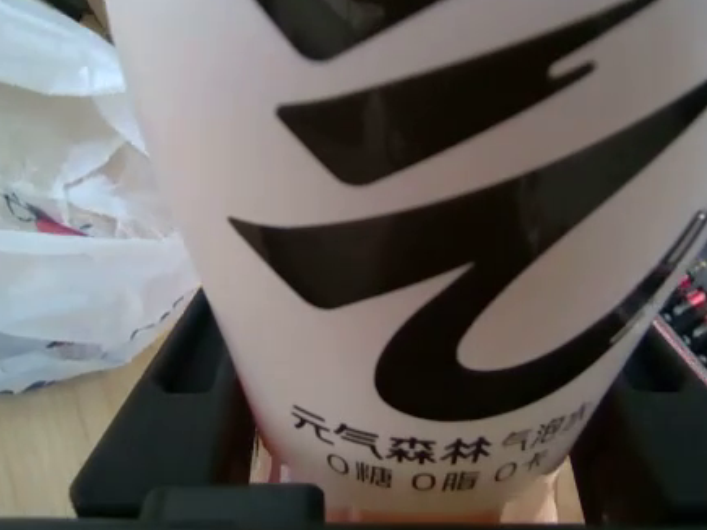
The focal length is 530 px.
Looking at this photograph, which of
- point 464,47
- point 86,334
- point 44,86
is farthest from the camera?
point 44,86

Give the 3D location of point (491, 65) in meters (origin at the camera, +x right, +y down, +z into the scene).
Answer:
(0.011, -0.015, 0.041)

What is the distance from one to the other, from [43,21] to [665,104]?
35.5 cm

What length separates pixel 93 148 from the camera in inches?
13.92

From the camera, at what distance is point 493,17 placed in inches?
1.52

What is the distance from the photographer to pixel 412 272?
0.172 ft

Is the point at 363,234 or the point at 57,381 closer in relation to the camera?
the point at 363,234

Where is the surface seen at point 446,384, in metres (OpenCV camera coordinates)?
(0.011, 0.014, 0.062)

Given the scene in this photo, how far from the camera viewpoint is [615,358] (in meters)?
0.067

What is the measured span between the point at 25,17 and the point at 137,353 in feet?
0.658

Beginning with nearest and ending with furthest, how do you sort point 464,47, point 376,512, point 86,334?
point 464,47
point 376,512
point 86,334

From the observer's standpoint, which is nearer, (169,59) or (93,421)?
(169,59)

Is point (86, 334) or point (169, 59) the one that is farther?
point (86, 334)

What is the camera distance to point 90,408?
243 mm

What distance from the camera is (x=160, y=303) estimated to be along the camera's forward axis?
272mm

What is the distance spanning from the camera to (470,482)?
7.6 cm

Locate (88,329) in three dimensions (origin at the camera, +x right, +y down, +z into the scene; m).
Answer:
(-0.118, 0.029, 0.237)

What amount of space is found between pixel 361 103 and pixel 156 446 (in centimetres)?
5.5

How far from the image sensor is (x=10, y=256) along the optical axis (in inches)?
7.36

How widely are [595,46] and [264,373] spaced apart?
5.4 cm

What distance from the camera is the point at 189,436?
7.4 cm

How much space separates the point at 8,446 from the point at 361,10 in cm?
23.9
